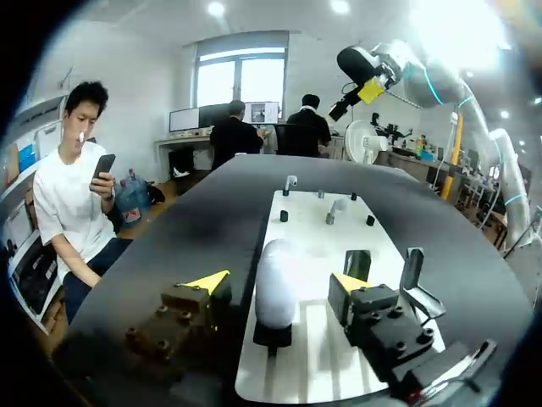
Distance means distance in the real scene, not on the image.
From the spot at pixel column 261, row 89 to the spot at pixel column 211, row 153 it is 133 centimetres.
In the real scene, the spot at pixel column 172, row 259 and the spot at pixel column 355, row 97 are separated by 41 centimetres, point to point.
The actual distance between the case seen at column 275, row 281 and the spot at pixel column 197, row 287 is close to 4 centimetres.
